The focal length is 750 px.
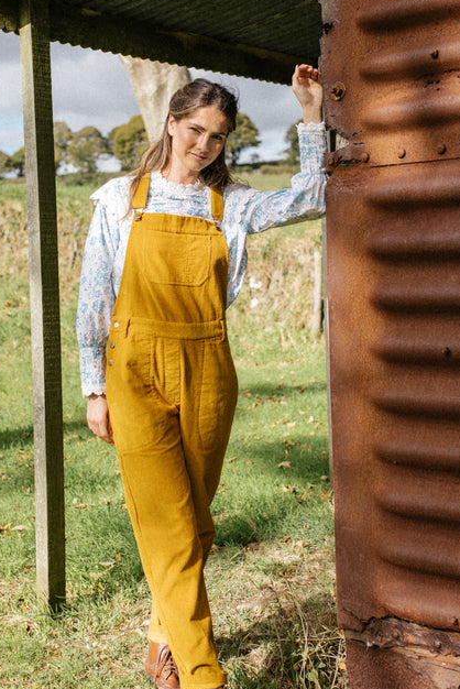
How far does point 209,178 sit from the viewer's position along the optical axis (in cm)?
301

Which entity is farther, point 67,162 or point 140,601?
point 67,162

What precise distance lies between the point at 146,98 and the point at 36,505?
6.41m

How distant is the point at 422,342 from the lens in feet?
7.56

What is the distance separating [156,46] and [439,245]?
2.71 meters

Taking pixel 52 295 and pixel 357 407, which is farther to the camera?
pixel 52 295

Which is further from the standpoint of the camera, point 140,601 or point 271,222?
point 140,601

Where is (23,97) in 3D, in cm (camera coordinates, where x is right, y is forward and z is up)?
(-104, 370, 124)

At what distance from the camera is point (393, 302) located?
7.69ft

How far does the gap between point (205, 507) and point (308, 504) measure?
2348mm

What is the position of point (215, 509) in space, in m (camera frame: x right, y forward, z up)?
(-0.11, 5.24, -1.15)

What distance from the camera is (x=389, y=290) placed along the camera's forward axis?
235cm

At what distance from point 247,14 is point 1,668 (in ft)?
12.1

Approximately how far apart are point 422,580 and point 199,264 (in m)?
1.36

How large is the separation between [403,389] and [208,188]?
3.87 ft

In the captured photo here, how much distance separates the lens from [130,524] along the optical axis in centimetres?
479

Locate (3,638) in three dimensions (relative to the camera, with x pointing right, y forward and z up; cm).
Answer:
(-108, 355, -141)

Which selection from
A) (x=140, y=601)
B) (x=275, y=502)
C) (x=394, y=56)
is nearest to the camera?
(x=394, y=56)

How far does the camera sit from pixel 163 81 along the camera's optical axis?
8.86 m

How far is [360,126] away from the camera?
2367 millimetres

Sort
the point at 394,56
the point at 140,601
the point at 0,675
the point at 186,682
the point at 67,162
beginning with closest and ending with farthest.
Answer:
the point at 394,56, the point at 186,682, the point at 0,675, the point at 140,601, the point at 67,162

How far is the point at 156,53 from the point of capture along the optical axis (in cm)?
430

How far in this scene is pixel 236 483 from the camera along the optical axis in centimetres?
578
